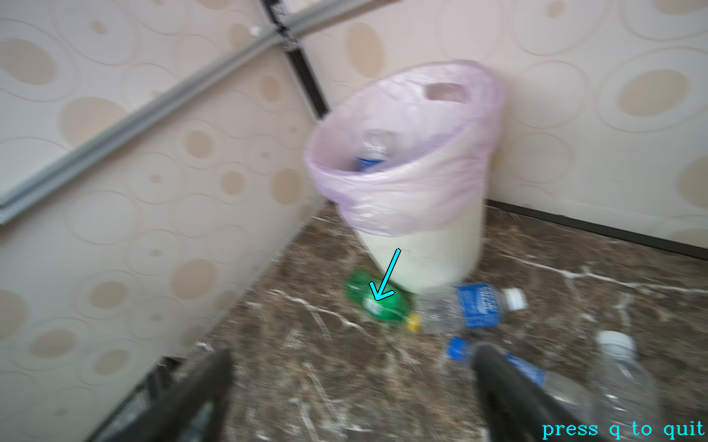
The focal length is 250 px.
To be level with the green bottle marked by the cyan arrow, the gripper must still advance 27.3 centimeters.
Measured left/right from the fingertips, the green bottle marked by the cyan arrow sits 4.6 centimeters to the right.
